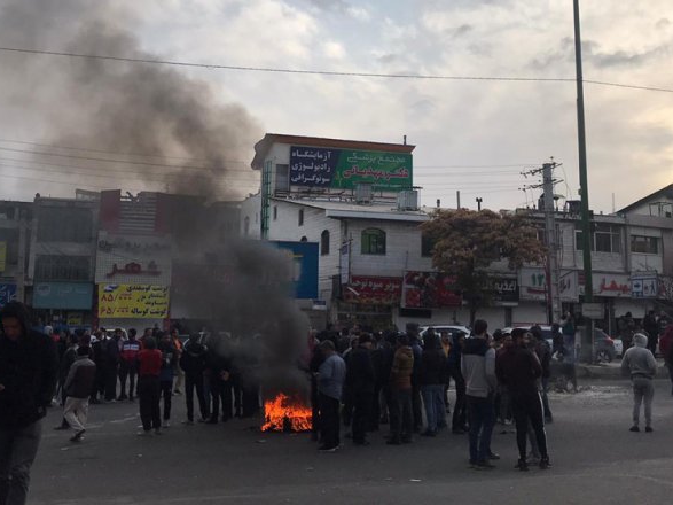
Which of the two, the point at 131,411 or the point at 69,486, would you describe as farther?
the point at 131,411

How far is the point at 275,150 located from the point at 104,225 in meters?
15.8

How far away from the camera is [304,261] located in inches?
1209

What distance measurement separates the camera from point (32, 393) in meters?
5.04

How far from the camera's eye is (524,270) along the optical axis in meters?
36.3

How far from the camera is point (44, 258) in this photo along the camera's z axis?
1486 inches

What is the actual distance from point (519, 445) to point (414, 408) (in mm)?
3119

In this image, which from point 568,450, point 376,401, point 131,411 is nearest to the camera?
point 568,450

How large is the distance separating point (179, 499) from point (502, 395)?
278 inches

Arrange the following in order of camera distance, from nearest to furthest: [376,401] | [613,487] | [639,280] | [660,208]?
[613,487], [376,401], [639,280], [660,208]

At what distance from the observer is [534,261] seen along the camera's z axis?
3317 centimetres

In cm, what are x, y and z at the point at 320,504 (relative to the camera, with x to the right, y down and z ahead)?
(-16, 242, 677)

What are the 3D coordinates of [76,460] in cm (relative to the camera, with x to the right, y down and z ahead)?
(-350, 280, 927)

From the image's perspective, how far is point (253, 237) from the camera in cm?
1450

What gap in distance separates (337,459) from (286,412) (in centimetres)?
249

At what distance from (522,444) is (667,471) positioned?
1.63 m

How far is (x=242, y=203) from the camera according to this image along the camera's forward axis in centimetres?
1532

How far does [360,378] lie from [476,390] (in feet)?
6.79

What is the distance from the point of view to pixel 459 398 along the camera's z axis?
12.0 meters

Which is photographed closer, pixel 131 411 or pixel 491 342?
pixel 491 342

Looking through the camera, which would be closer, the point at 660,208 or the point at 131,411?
the point at 131,411

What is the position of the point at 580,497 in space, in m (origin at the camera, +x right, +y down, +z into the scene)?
(2.38, 2.40, 7.07)

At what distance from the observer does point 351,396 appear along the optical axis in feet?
35.0
